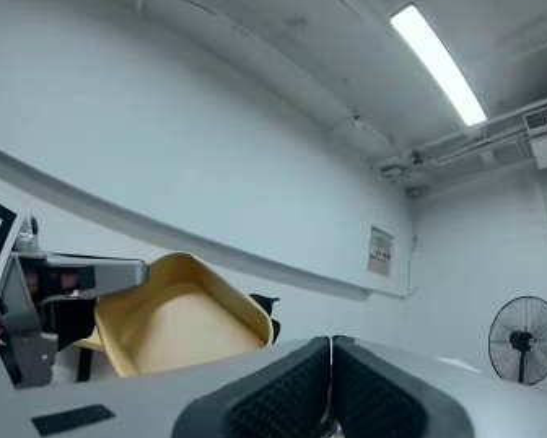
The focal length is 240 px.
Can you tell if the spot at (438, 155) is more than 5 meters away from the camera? no
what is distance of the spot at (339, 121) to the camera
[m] 2.52
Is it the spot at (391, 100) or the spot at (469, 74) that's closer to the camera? spot at (469, 74)
